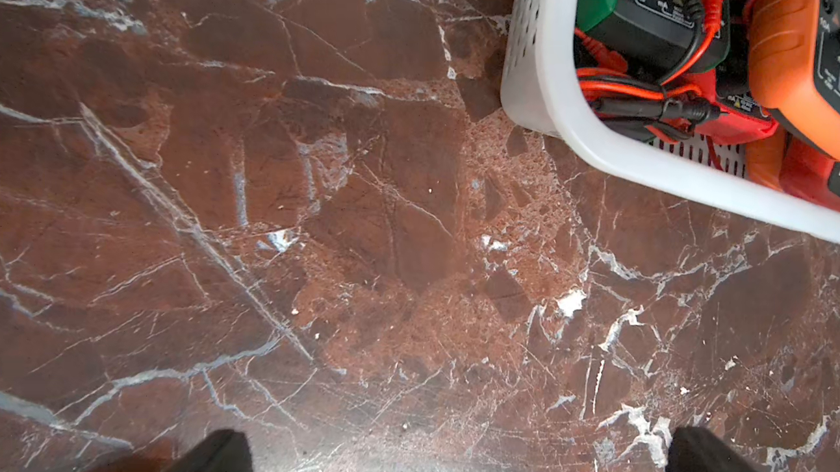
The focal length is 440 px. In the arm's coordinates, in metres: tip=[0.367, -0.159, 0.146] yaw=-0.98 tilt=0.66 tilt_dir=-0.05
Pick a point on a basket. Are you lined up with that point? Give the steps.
Basket: at (540, 58)
Going straight down, the gripper lands at: (344, 322)
Gap right in the picture: about 0.042 m
Gap up in the picture: about 0.096 m
Picture right, in the arm's axes = (cos(yaw), sin(yaw)) = (cos(-0.98), sin(-0.98)) = (0.557, -0.830)
Picture up, in the arm's axes = (-sin(yaw), cos(yaw)) = (0.830, 0.557)
Move = gap right * picture right + gap up * picture up = 0.042 * (0.557, -0.830) + 0.096 * (0.830, 0.557) = (0.103, 0.019) m
Target = tip + move = (0.367, -0.159) + (0.103, 0.019) = (0.470, -0.140) m
Distance to move = sqrt(0.103^2 + 0.019^2) = 0.105 m
Lined up (within 0.02 m)? 0.105 >= 0.02, so no
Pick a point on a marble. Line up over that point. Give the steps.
Marble: at (203, 204)
Going straight down, the gripper lands at: (344, 322)
Gap right in the picture: about -0.062 m
Gap up in the picture: about 0.053 m
Picture right, in the arm's axes = (cos(yaw), sin(yaw)) = (cos(-0.98), sin(-0.98)) = (0.557, -0.830)
Picture up, in the arm's axes = (-sin(yaw), cos(yaw)) = (0.830, 0.557)
Move = gap right * picture right + gap up * picture up = -0.062 * (0.557, -0.830) + 0.053 * (0.830, 0.557) = (0.009, 0.081) m
Target = tip + move = (0.367, -0.159) + (0.009, 0.081) = (0.376, -0.078) m
Distance to move = sqrt(0.009^2 + 0.081^2) = 0.081 m
Already lined up (within 0.02 m)? 0.081 >= 0.02, so no
